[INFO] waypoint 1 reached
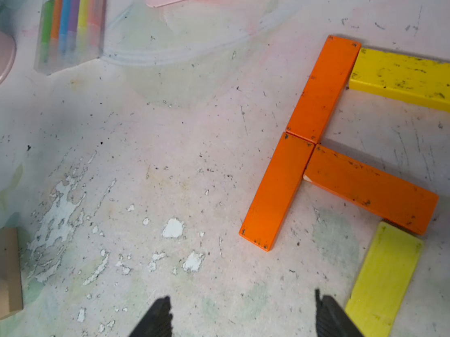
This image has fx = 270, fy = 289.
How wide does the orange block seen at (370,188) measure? 1.2 in
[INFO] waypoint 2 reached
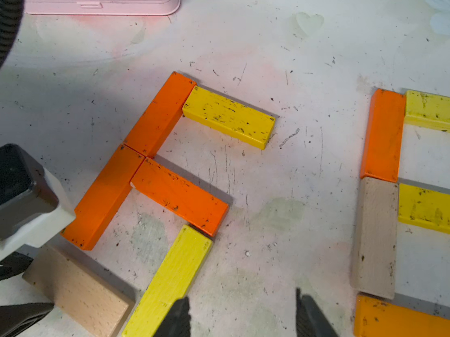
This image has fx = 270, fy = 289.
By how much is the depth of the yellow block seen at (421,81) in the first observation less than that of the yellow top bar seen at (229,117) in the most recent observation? 2.6 in
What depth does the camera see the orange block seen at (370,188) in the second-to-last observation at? 8.1 in
